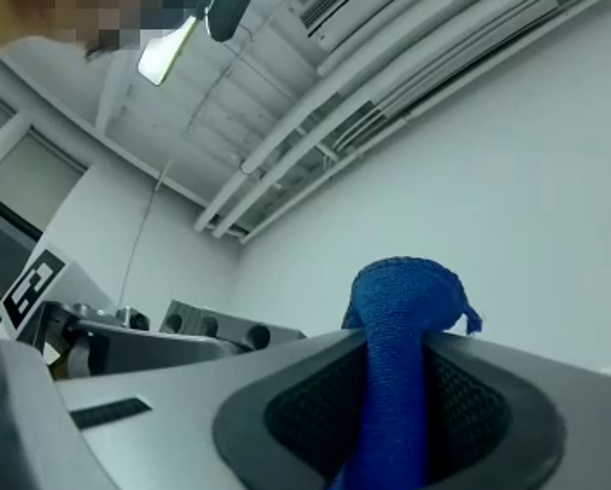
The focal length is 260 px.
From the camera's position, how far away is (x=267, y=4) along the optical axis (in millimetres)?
1236

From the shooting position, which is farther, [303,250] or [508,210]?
[303,250]

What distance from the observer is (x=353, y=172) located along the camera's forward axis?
5.368 ft

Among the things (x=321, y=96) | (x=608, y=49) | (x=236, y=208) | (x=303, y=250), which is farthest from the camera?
(x=236, y=208)

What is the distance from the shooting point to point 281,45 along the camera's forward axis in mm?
1447

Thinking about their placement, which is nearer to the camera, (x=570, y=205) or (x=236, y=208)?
(x=570, y=205)

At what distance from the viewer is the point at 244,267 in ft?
8.219

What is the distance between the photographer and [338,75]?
1200 millimetres

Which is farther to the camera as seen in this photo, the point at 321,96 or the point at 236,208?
the point at 236,208

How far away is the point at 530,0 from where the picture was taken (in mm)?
619

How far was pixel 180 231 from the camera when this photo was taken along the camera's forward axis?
2457mm

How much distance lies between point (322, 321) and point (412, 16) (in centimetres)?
154.2

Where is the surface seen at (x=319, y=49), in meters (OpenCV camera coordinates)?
(0.009, -1.234, 1.428)

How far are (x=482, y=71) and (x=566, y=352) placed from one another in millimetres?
1316

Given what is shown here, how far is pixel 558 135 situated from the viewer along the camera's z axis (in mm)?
584

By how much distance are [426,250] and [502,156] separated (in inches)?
19.45

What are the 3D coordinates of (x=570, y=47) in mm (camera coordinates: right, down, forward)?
(1157, -919, 570)

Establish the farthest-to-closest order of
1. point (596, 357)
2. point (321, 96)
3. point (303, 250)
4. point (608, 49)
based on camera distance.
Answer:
point (303, 250)
point (321, 96)
point (608, 49)
point (596, 357)

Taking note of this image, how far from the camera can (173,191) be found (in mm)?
2546

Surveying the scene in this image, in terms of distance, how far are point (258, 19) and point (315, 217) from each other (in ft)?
4.345

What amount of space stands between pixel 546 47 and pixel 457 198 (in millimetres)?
989

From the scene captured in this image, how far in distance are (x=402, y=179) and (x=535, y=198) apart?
27.09 inches

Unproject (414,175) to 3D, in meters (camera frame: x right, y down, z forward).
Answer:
(0.517, -0.335, 1.159)
